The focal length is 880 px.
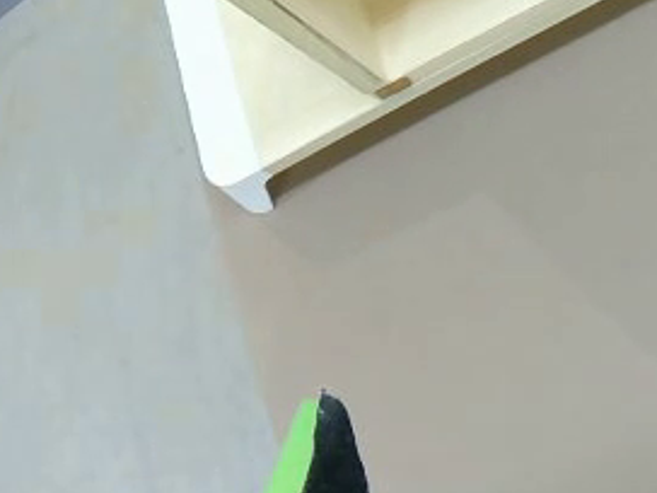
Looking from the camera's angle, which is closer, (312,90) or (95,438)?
(312,90)

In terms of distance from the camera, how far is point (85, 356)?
1.787 metres

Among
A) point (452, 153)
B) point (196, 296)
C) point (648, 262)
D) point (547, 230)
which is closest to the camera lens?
point (648, 262)

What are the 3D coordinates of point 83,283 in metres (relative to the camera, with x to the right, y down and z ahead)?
(-0.521, 0.086, 1.815)

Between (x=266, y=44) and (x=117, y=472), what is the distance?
1357 mm

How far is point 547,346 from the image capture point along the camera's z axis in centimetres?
49.4

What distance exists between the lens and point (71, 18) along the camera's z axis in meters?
1.954

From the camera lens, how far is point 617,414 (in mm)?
468

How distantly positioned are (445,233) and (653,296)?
0.437 ft

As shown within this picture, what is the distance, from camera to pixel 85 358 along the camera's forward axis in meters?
1.785

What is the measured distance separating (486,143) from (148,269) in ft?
4.235

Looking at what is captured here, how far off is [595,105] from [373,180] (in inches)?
5.92

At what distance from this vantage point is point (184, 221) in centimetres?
169.9

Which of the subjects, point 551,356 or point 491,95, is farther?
point 491,95

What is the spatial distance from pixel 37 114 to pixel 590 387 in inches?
68.56

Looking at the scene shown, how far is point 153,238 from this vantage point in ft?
5.688

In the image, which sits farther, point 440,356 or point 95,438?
point 95,438

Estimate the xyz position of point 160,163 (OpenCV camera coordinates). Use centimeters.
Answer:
(-34.3, -16.1, 175.2)

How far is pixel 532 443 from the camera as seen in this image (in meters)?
0.490

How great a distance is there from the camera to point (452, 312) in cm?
52.4

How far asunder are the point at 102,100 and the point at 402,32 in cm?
148.6

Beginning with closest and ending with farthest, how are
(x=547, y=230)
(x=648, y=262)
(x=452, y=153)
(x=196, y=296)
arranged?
(x=648, y=262) < (x=547, y=230) < (x=452, y=153) < (x=196, y=296)

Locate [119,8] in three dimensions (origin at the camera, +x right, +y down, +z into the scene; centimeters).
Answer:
(-48.0, -51.4, 187.8)
